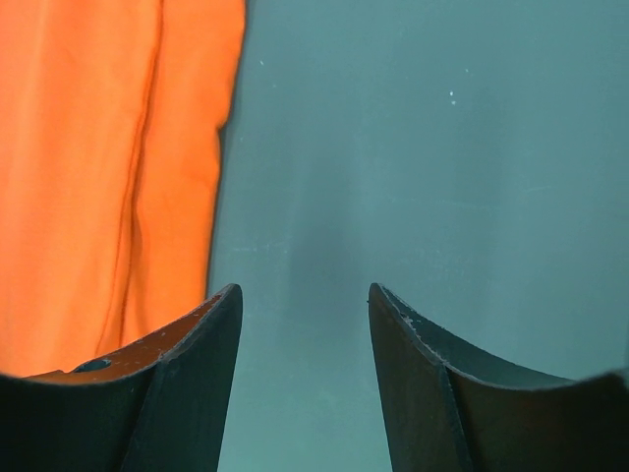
depth of the spot at pixel <209, 64>
(Unit: cm)
21.8 cm
depth of the spot at pixel <524, 264>
(Unit: cm)
21.1 cm
depth of the spot at pixel <526, 366>
(Unit: cm)
21.2 cm
depth of the spot at pixel <1, 295>
(Unit: cm)
22.0 cm
depth of the spot at pixel <402, 419>
(Unit: cm)
9.6 cm
depth of the spot at pixel <532, 123>
(Unit: cm)
21.0 cm
